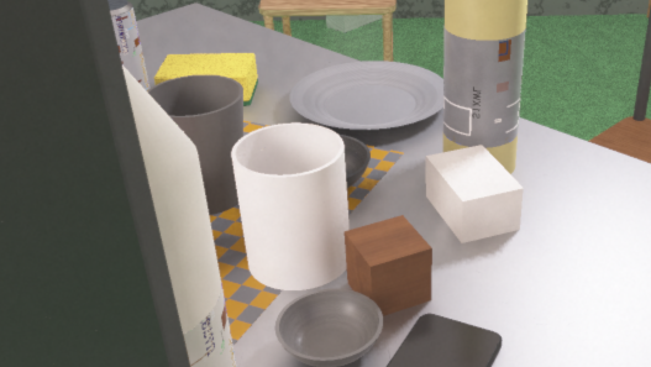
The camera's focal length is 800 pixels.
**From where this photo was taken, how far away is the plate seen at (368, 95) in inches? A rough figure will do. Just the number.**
38

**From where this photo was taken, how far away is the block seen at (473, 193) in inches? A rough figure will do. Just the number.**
27

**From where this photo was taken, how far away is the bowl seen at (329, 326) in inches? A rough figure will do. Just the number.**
24

